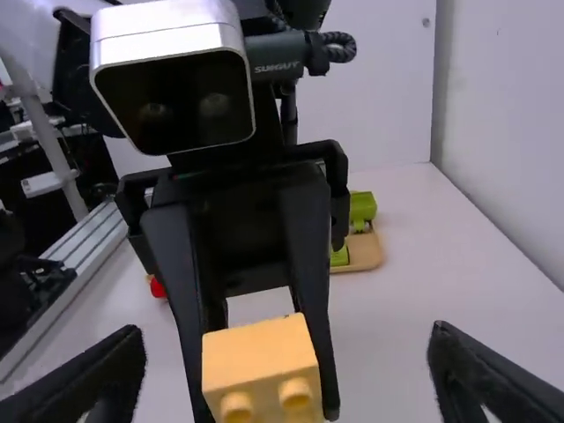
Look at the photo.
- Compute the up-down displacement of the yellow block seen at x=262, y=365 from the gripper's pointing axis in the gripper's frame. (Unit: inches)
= 0.2 down
